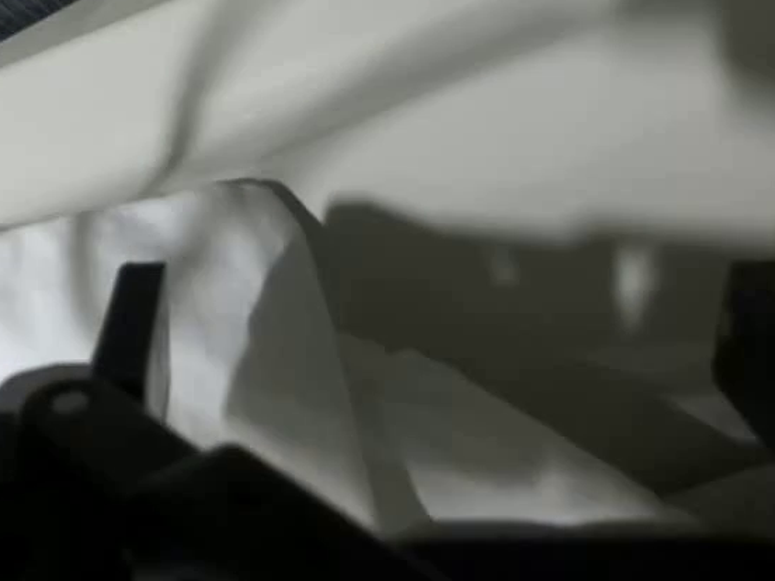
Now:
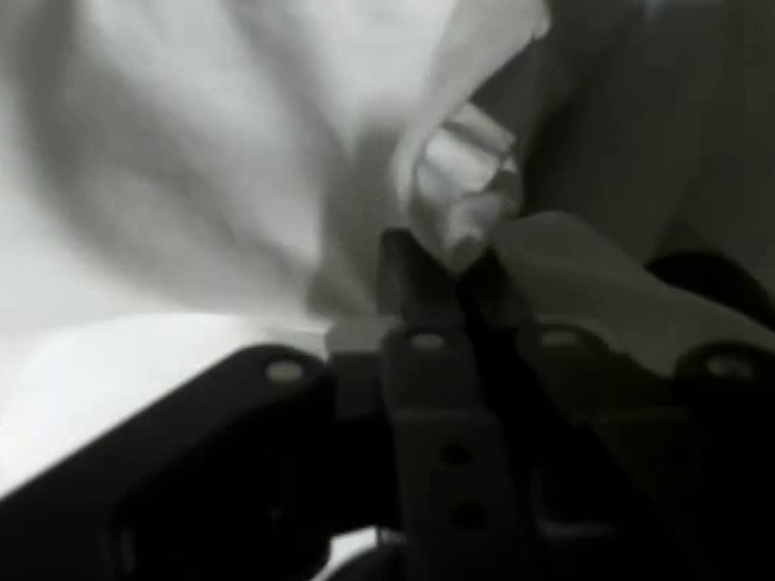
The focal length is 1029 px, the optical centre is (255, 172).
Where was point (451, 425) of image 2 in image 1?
on the gripper
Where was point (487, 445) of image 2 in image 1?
on the gripper
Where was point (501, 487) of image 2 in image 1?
on the gripper
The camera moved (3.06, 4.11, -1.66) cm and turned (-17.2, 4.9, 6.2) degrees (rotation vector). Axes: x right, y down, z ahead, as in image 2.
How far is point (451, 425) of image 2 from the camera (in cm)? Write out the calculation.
Same point in image 1: it moves with the camera, so can't triangulate
Depth ≈ 10.3 cm
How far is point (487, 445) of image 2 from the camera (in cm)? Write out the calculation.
Same point in image 1: it moves with the camera, so can't triangulate
Depth ≈ 10.0 cm
